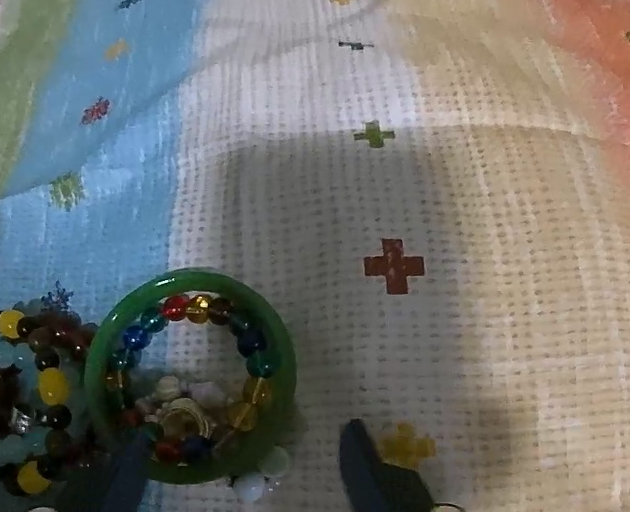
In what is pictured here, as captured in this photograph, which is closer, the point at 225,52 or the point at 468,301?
the point at 468,301

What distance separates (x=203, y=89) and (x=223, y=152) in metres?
0.045

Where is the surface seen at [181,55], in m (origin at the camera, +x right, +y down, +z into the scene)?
(-0.069, -0.113, 0.220)

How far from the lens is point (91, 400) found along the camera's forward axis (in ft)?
0.423

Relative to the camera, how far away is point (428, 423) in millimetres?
126

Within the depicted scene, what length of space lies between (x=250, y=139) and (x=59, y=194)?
0.099 metres

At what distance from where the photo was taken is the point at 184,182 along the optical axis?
179 mm

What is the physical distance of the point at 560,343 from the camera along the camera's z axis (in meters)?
0.132

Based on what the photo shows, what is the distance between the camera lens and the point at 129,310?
147 millimetres

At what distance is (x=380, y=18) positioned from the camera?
20.8cm

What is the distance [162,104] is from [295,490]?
18.2 cm

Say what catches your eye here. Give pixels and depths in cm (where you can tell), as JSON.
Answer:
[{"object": "multicoloured bead strand", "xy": [196, 315]}, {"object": "striped cloth", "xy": [505, 217], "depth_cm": 15.2}, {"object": "green bangle", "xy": [192, 379]}]

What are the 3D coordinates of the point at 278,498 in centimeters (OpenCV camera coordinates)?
(-1.0, 7.5, 12.3)

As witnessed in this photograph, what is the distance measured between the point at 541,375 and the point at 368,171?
9.5 centimetres

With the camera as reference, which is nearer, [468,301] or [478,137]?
[468,301]

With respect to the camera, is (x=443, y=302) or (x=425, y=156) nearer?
(x=443, y=302)

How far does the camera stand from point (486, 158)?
164 millimetres

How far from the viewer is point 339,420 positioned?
0.130m
